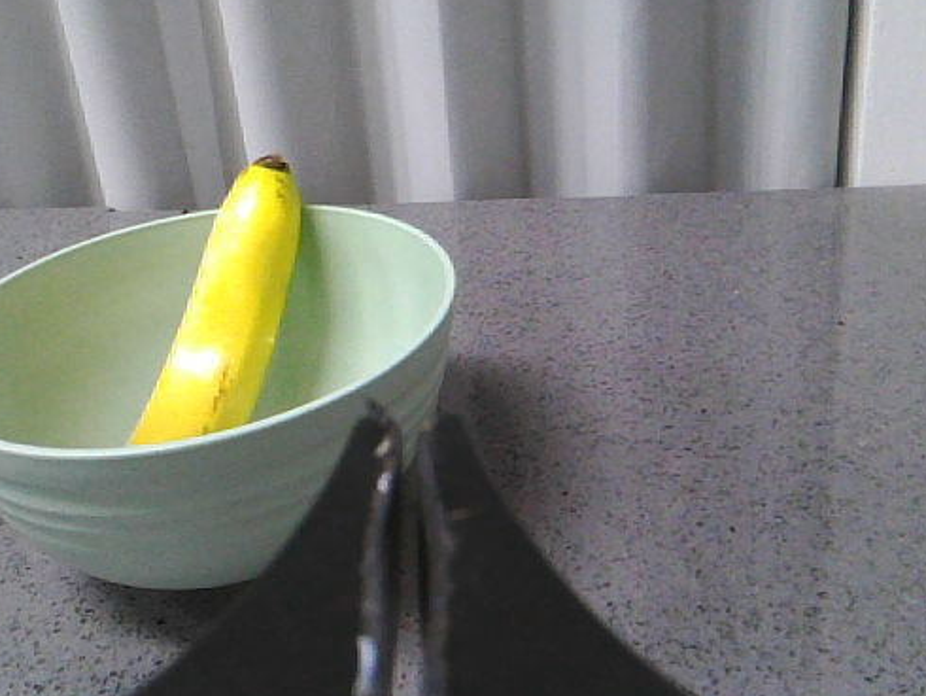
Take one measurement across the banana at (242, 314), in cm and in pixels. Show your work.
True size ≈ 4.0 cm
Opposite edges: (192, 294), (278, 328)
Size in pixels = √((278 - 192)² + (328 - 294)²) = 92 px
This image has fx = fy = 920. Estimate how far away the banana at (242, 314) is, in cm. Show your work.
Depth = focal length × true size / size in pixels = 920 × 4.0 / 92 = 40.0 cm
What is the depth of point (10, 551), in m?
0.38
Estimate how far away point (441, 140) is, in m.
0.71
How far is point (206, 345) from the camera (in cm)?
37.8
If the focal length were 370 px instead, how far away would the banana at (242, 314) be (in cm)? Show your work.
Depth = focal length × true size / size in pixels = 370 × 4.0 / 92 = 16.1 cm
